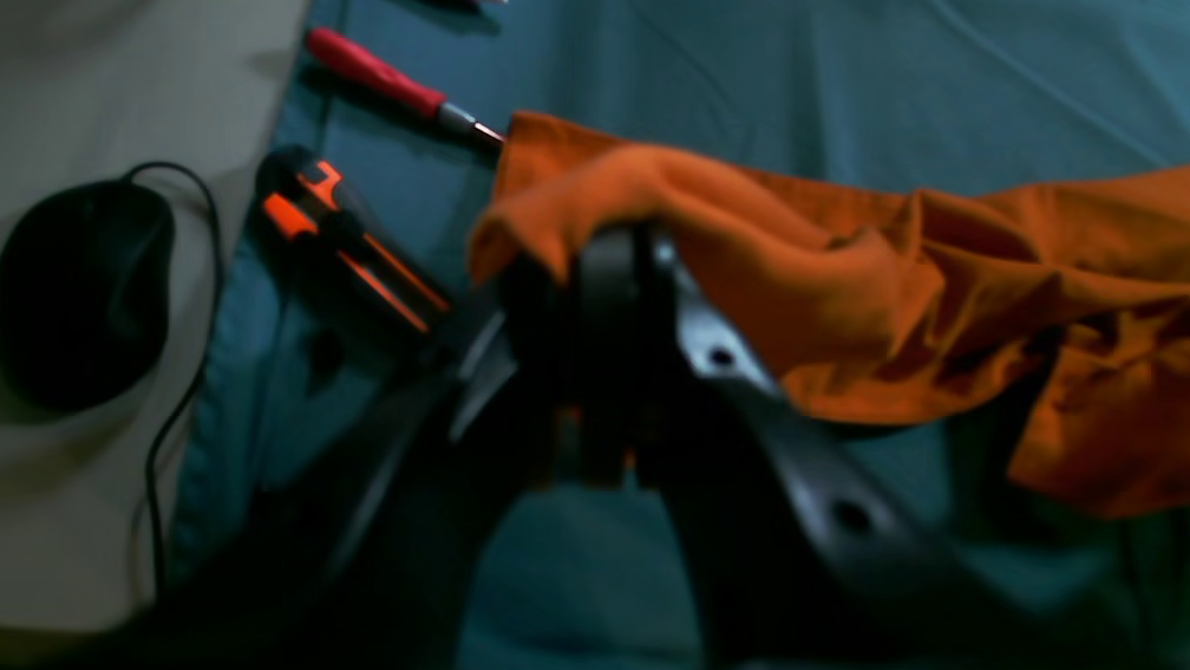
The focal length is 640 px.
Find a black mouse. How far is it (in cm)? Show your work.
Position in the image: (83, 262)
Edges: (74, 408), (88, 184)
Size in the image = sqrt((88 - 74)**2 + (408 - 184)**2) = 224 px
Physical size ~ 10.1 cm
Distance = focal length * physical size / size in the image = 640 * 10.1 / 224 = 28.9 cm
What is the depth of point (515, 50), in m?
0.378
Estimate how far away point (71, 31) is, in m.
0.357
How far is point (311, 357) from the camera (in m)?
0.295
